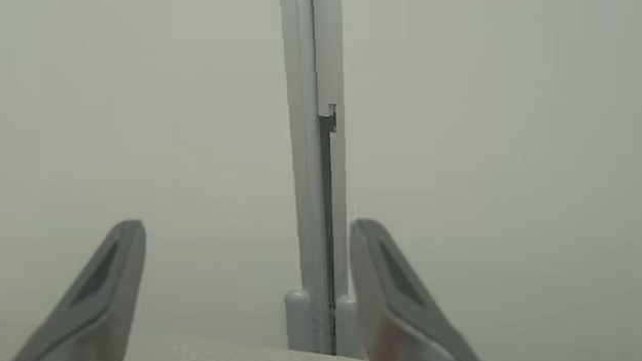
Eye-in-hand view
Camera-to-point (x=503, y=170) range? Measure in centimeters. Reply in plain English.
Answer: I'd estimate 59.9 centimetres.
At what distance from the camera does point (x=175, y=180) appear? Measure in centimeters. Reply in plain English.
Answer: Around 68.4 centimetres.
What distance separates point (x=30, y=53) from the camera? Measure in centimeters. Reply in plain English.
Answer: Somewhere near 66.1 centimetres.
